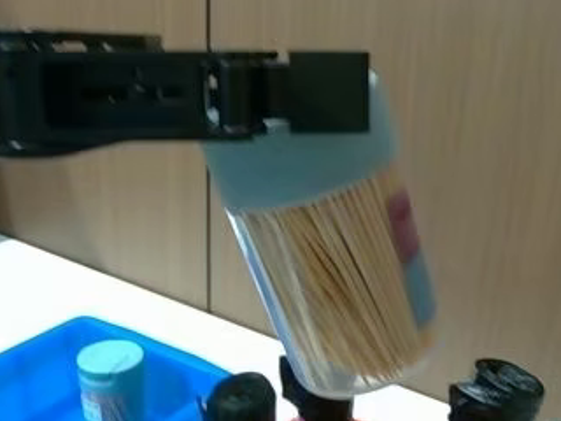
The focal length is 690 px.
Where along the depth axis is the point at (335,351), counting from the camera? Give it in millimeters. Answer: I'd say 184 mm.
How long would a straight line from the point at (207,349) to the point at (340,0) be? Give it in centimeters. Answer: The distance is about 37.3 cm.
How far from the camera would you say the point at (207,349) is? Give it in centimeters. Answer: It's roughly 73.2 cm from the lens.
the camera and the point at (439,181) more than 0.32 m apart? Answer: Yes.
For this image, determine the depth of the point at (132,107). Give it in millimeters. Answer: 144 mm or so.
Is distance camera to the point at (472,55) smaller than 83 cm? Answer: Yes.
